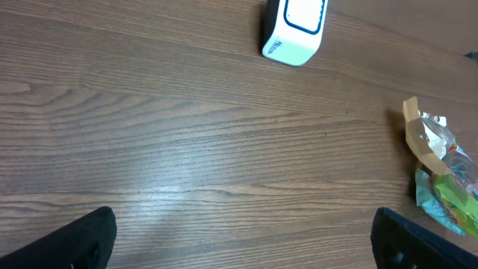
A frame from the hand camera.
(1) Determine if the end effector, advanced 7 inches along its pointing direction, would still be short of the white scanner. Reply YES or NO.
Solution: YES
(2) The white scanner - right of the hand or not? Reply YES or NO.
Solution: YES
